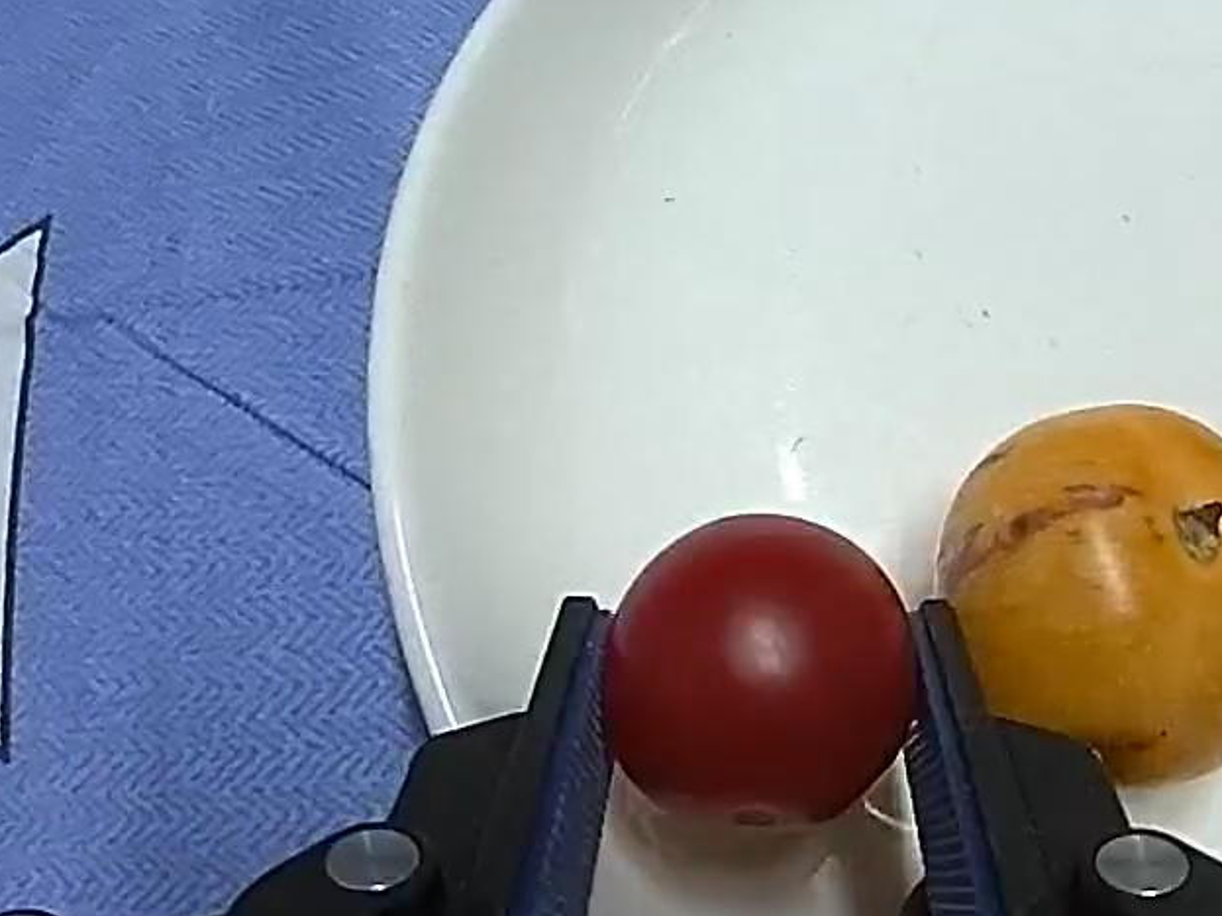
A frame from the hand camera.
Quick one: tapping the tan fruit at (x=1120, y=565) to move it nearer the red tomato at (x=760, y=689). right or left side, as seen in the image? Right.
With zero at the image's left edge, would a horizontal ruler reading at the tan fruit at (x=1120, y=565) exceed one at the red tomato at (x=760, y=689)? Yes.
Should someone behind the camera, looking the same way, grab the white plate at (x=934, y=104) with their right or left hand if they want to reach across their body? Left.
